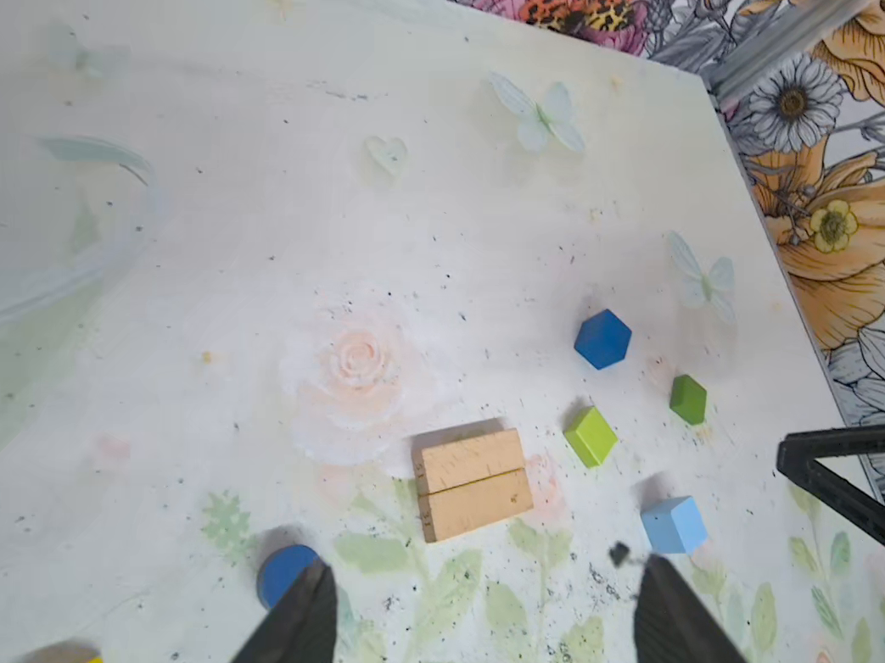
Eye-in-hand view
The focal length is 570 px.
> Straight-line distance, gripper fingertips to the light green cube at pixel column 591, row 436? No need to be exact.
34 cm.
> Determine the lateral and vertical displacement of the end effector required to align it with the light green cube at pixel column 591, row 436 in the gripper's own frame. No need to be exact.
Right by 8 cm / down by 20 cm.
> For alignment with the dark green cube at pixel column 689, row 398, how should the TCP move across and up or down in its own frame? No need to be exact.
Right by 18 cm / down by 23 cm.
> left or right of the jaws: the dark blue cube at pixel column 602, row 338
Right.
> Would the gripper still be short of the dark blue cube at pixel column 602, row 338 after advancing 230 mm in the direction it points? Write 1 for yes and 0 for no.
1
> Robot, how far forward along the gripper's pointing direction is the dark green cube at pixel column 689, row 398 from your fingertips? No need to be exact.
34 cm.
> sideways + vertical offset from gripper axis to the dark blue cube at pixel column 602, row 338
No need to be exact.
Right by 9 cm / down by 16 cm.
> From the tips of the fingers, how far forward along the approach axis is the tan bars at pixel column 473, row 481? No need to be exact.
20 cm.
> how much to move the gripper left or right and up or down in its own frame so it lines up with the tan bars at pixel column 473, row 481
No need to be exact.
Left by 1 cm / down by 18 cm.
